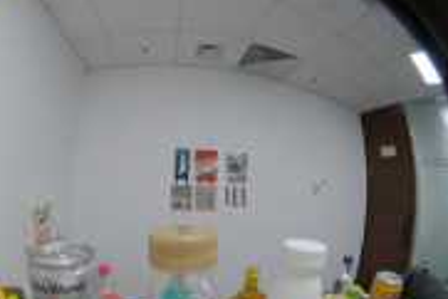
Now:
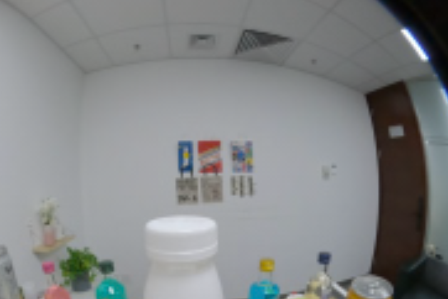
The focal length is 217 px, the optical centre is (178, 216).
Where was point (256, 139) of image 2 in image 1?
[251, 152]
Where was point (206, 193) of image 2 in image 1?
[200, 202]
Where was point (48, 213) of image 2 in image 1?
[44, 211]
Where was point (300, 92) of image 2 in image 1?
[297, 109]
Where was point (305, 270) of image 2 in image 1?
[291, 279]
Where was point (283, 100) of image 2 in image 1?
[280, 115]
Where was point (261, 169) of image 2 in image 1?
[254, 181]
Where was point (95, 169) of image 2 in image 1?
[90, 169]
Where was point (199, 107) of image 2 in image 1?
[199, 116]
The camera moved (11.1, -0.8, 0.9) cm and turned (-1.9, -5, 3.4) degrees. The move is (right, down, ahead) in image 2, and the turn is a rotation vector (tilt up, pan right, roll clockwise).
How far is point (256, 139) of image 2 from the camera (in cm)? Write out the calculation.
Same point in image 1: (251, 152)
Lens distortion: too large to triangulate
Depth by eye ≈ 185.6 cm
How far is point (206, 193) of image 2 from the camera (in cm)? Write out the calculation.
Same point in image 1: (200, 202)
Lens distortion: small
Corrected for the turn = (200, 202) rotated by (1.9, 5, -3.4) degrees = (218, 193)
Disparity in x = 218 − 206 = 12 px
Pixels from centre = 218 − 178 = 40 px
Depth = (focal length × move right − pixels from centre × move ahead) / disparity = (217 × 11.1 − 40 × 0.9) / 12 = (2408.7 − 36) / 12 = 2372.7 / 12 = 197.7 cm
